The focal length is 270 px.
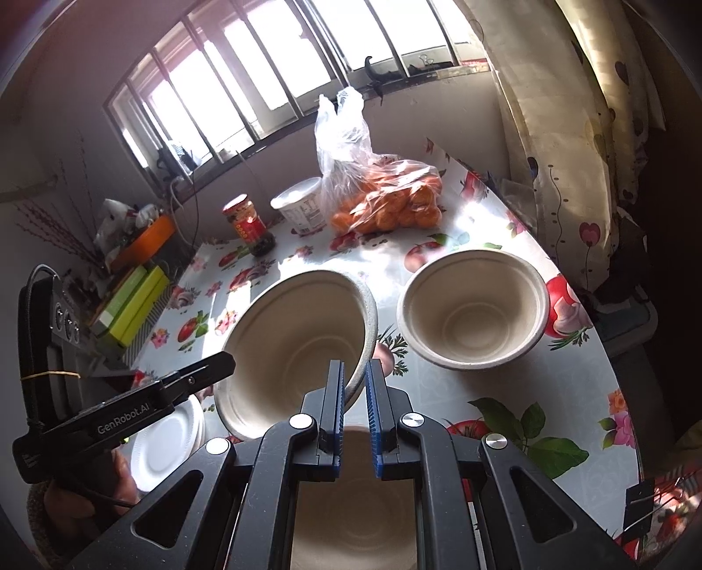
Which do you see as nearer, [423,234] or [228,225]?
[423,234]

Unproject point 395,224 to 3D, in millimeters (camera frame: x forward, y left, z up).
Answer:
(415, -72, 117)

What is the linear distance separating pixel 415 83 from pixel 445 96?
0.079 metres

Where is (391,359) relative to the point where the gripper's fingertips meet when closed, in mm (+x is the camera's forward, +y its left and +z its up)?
(132, -40, -24)

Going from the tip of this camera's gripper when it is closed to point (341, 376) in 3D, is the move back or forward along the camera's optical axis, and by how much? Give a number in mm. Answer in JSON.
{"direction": "back", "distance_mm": 22}

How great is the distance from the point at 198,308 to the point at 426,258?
492mm

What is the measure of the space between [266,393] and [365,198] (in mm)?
348

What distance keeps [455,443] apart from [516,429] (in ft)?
0.473

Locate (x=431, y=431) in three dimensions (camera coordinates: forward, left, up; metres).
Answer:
(0.071, -0.024, -0.040)

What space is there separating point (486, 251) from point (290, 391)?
0.216m

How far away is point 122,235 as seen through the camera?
66.1 centimetres

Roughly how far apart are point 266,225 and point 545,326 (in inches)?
28.38

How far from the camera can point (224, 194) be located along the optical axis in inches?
27.67

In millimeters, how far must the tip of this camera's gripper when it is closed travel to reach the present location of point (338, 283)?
74

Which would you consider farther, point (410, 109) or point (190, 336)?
point (410, 109)

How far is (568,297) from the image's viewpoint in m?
0.197

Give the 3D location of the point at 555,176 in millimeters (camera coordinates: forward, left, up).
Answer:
(313, -335, 199)

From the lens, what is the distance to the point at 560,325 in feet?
0.638

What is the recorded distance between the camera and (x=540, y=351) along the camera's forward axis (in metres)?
0.193

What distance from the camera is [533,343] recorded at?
0.513 ft

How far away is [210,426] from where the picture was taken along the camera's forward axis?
29.0 cm

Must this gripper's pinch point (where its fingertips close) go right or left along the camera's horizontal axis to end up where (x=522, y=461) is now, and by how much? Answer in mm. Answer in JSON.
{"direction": "right", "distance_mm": 46}

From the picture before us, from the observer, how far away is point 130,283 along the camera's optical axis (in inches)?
24.21

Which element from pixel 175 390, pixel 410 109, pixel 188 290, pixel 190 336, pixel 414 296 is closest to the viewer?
pixel 175 390

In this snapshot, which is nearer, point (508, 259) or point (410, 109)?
point (508, 259)

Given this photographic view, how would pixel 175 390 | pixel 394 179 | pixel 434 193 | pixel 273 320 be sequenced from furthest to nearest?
pixel 394 179
pixel 434 193
pixel 273 320
pixel 175 390

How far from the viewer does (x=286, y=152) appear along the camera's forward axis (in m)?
0.622
